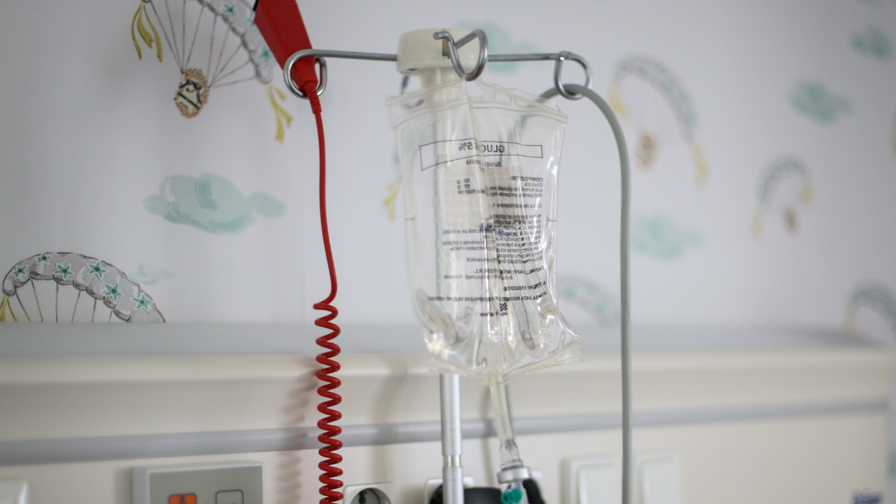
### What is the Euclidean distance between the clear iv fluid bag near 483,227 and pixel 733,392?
36.7 centimeters

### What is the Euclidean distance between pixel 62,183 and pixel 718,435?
58.0 centimeters

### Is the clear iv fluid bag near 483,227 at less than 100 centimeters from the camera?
yes

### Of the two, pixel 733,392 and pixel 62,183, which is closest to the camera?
pixel 62,183

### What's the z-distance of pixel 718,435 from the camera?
81.8 centimeters

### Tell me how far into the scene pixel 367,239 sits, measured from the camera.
73.9 centimeters

